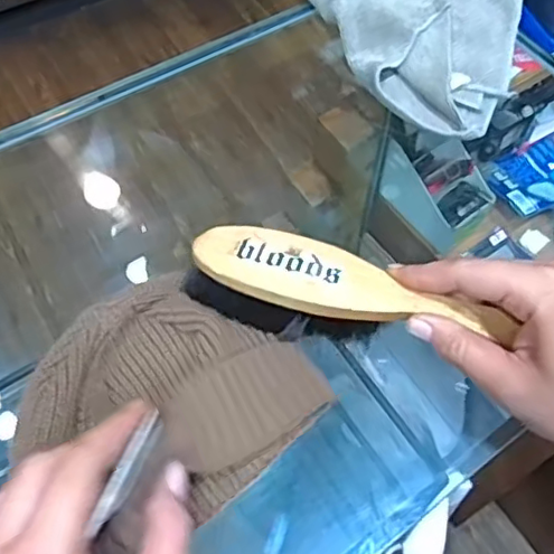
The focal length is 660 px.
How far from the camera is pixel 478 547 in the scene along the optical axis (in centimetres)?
153.8

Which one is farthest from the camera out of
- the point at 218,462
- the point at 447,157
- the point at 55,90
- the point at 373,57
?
the point at 55,90

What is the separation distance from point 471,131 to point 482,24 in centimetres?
13.4

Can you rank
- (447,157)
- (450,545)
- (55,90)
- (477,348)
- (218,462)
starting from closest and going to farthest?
(477,348) < (218,462) < (447,157) < (450,545) < (55,90)

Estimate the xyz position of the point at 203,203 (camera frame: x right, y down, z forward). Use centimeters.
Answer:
(-21.3, -21.9, 193.2)

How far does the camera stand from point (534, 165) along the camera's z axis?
1019 millimetres

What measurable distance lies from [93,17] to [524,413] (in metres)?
2.451

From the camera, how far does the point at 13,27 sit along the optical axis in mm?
2394

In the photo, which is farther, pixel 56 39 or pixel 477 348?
pixel 56 39

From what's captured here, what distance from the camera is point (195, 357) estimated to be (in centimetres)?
43.1

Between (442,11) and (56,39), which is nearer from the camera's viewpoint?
(442,11)

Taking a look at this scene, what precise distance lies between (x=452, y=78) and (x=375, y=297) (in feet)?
0.768

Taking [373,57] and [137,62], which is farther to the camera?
[137,62]

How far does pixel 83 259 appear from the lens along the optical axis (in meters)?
1.865

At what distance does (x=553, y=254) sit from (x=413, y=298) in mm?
642

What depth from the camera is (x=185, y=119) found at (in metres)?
2.244

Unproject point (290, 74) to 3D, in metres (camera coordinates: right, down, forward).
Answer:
(0.042, -0.628, 1.990)

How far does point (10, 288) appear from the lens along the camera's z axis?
1846 mm

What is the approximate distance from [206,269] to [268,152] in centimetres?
171.3

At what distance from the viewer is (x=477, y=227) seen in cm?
99.7

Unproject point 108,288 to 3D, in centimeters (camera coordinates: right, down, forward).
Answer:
(-46.4, 2.5, 187.8)

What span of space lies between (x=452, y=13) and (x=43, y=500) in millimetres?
504

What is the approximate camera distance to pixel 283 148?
6.835ft
